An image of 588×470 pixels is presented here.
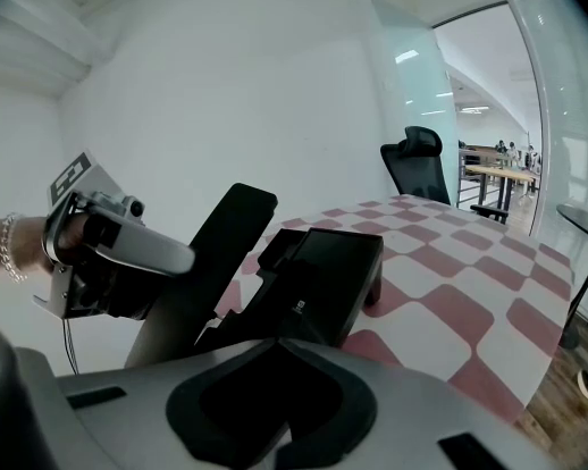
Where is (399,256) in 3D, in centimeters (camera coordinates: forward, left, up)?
(27.1, -17.9, -3.3)

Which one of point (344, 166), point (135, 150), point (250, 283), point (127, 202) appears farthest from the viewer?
point (344, 166)

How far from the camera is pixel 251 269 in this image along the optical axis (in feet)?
1.046

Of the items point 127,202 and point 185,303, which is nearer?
point 185,303

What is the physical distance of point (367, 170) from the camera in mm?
1190

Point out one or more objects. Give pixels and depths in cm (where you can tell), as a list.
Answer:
- red-and-white checked table [456,291]
- black office chair [418,160]: 89.1 cm
- long black handset [212,267]: 11.3 cm

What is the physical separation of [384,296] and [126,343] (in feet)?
5.453

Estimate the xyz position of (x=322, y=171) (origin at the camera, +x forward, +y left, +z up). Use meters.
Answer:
(1.099, -0.190, 0.410)

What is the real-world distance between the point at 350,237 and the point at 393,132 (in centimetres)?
147.1

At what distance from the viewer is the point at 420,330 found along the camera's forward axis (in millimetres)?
141

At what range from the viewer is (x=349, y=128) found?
1.055 metres

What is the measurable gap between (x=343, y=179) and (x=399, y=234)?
906 millimetres

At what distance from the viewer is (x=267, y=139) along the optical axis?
938 mm

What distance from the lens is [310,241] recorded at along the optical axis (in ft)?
0.522

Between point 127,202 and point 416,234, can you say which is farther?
point 416,234

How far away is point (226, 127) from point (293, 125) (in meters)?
0.387

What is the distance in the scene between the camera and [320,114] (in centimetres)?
97.6

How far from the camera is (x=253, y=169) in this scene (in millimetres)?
970
